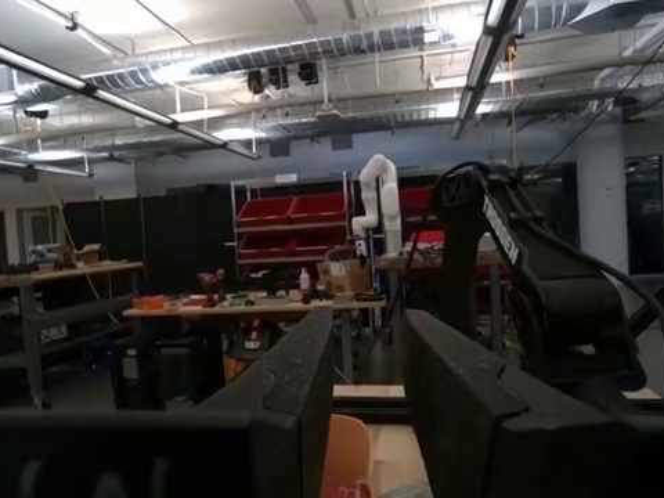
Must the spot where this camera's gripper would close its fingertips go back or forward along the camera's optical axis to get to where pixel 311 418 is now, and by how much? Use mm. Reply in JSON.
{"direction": "back", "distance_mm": 40}

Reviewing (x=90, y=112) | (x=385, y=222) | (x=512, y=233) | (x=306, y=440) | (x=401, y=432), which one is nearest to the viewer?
(x=306, y=440)

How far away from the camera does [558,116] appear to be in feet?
15.30

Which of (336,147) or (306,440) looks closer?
(306,440)

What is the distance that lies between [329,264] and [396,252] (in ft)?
1.68

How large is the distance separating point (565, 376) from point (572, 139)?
5034 mm

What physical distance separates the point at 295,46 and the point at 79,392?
3063 mm

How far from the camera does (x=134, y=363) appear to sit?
2.84m

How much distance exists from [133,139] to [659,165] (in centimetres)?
551.4

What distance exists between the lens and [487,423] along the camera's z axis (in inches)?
2.42

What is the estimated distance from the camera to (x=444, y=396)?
3.02 inches

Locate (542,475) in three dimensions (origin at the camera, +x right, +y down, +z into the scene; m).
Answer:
(0.024, 0.025, 0.049)

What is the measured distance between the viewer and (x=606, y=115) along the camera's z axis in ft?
15.02

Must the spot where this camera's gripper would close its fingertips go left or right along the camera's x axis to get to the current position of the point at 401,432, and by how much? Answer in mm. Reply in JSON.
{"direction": "right", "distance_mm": 96}

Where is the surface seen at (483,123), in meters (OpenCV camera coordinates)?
(1.626, -1.344, 4.802)

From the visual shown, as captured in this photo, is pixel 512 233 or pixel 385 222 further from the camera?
pixel 385 222

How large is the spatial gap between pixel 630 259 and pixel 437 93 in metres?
2.54

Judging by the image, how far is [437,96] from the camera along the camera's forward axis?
4353mm

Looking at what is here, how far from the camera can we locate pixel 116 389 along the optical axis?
2860 millimetres

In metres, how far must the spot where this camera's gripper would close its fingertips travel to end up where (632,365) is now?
0.31

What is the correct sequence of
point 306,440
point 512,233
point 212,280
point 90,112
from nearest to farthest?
point 306,440
point 512,233
point 212,280
point 90,112

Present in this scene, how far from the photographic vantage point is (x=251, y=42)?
3413mm

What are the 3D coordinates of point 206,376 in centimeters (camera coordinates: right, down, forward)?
(-78.9, 80.7, 280.8)

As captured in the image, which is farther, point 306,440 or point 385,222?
point 385,222

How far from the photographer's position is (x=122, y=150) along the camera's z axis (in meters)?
5.00

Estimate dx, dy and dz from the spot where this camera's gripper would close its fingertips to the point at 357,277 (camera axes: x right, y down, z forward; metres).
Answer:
(0.148, 0.156, 2.662)

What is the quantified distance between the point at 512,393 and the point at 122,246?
15.183 feet
